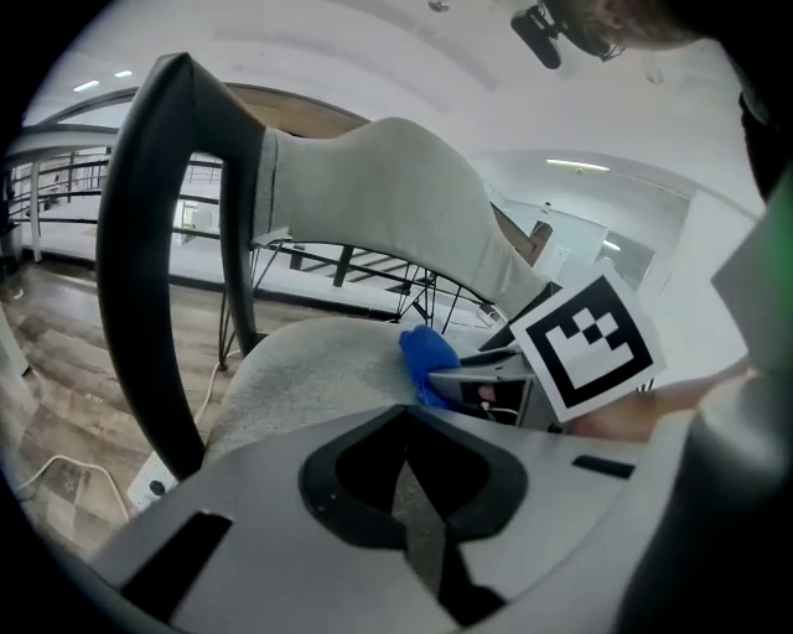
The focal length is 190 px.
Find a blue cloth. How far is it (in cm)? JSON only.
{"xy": [425, 351], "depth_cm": 20.3}
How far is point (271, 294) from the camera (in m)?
0.844
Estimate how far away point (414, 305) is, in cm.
101.9
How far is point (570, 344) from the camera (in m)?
0.075
